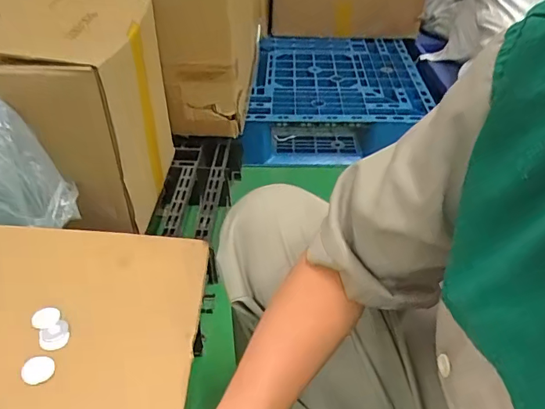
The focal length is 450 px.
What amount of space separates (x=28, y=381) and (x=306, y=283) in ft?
0.880

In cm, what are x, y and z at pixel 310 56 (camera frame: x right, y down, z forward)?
(13.2, -51.3, 156.0)

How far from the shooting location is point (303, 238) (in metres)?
0.524

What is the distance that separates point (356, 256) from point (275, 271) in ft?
0.533

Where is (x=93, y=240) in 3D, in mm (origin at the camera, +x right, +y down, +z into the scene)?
(-217, 44, 546)

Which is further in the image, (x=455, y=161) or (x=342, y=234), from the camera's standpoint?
(x=342, y=234)

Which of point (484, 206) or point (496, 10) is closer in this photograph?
point (484, 206)

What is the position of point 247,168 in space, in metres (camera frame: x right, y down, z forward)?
(-0.069, -0.102, 1.263)

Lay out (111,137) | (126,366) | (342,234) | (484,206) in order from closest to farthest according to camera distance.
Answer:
1. (484,206)
2. (342,234)
3. (126,366)
4. (111,137)

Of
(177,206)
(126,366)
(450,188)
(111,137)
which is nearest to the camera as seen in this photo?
(450,188)

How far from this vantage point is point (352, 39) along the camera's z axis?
162.9cm

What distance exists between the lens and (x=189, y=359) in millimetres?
447

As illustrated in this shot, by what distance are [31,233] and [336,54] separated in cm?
126.1

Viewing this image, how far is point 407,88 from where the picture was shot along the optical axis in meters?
1.342

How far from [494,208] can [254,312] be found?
30.3 cm

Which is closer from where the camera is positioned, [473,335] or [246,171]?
[473,335]

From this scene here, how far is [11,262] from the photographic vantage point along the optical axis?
48.9 cm

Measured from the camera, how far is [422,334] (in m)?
0.447

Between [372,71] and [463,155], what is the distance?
49.12 inches

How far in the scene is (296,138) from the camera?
1.364 metres

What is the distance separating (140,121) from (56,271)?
43.4 centimetres

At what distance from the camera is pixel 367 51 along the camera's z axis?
5.124 feet

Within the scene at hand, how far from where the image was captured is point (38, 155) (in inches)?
26.07
